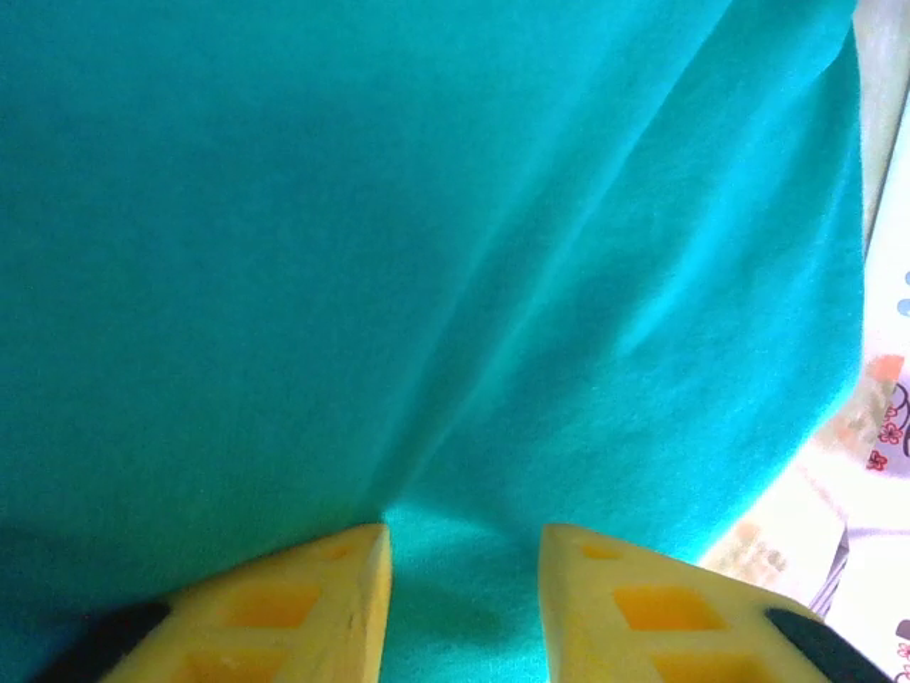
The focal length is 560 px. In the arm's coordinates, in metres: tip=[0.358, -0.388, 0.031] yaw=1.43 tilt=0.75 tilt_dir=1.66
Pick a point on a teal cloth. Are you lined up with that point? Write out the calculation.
Teal cloth: pixel (469, 273)
Going straight down, the gripper lands at: (461, 515)
Error right in the image ≈ 0.004 m
Error up in the image ≈ 0.040 m
Image right, in the arm's axes = (cos(yaw), sin(yaw)) = (cos(1.43), sin(1.43)) = (0.140, 0.990)
Image up, in the arm's axes = (-sin(yaw), cos(yaw)) = (-0.990, 0.140)
Move = error right × image right + error up × image up = 0.004 × (0.140, 0.990) + 0.040 × (-0.990, 0.140) = (-0.039, 0.010) m
New position = tip + move = (0.358, -0.388) + (-0.039, 0.010) = (0.319, -0.378) m
Distance to move = √((-0.039)² + 0.010²) = 0.040 m
Lined up (within 0.02 m)? 0.040 ≥ 0.02, so no
